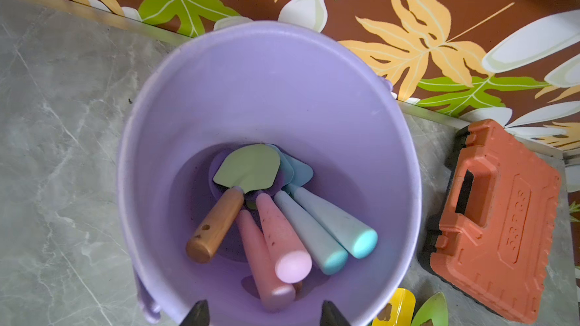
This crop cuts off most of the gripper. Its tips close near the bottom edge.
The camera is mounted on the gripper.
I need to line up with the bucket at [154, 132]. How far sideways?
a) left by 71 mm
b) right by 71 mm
a
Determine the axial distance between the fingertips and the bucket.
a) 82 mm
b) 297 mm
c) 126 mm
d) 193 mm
a
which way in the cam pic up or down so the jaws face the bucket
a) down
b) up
b
